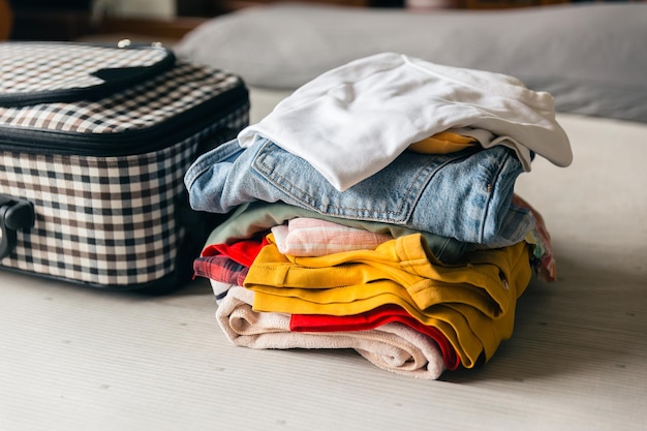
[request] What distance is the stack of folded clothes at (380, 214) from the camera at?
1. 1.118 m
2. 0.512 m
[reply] 1.
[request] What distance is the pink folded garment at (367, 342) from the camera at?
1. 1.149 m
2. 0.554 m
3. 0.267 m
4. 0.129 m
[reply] 1.
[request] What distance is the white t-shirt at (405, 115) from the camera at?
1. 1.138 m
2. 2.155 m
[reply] 1.
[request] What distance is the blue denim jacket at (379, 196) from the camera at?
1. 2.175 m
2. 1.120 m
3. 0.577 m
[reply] 2.
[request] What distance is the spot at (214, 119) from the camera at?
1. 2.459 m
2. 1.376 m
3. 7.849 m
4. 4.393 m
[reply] 2.
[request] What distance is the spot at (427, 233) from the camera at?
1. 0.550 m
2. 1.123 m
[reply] 2.
